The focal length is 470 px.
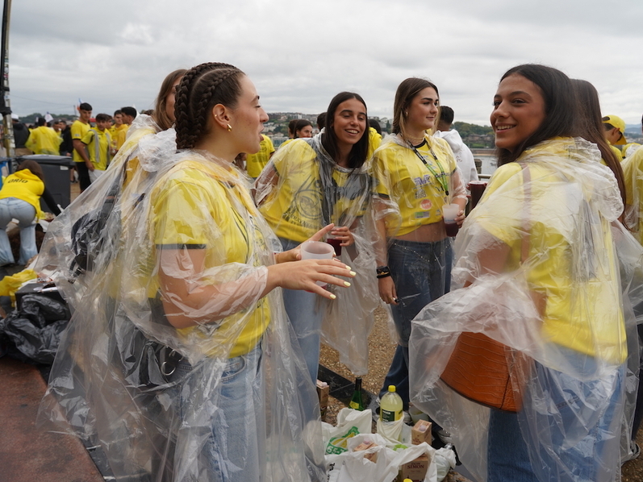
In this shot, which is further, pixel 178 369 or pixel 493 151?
pixel 493 151

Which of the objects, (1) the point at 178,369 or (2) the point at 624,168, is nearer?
(1) the point at 178,369

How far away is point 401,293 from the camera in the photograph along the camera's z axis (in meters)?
2.68

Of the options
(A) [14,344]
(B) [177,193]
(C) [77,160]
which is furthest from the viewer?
(C) [77,160]

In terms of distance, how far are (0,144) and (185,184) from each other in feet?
50.3

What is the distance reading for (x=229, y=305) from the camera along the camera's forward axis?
51.8 inches

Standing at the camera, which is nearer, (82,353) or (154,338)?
(154,338)

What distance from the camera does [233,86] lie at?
1.47 m

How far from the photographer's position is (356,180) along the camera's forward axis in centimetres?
269

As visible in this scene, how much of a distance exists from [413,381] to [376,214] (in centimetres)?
132

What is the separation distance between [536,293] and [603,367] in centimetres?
29

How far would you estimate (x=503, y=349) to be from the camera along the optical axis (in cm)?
129

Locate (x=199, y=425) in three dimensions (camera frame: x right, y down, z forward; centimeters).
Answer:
(-34, 52, 135)

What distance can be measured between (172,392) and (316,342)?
120cm

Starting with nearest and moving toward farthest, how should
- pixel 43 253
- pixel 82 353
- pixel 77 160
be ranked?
pixel 82 353 < pixel 43 253 < pixel 77 160

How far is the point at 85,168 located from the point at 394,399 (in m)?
7.77

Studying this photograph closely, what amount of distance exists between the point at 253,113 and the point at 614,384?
52.8 inches

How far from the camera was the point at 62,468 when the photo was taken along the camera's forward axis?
234 cm

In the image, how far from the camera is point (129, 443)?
159 centimetres

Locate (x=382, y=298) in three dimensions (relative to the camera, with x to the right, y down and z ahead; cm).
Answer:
(35, 33, 269)

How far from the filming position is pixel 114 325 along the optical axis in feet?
5.14

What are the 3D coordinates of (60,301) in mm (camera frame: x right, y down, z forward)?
(-1952, 457, 3643)

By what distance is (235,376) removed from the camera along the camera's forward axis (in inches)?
55.1
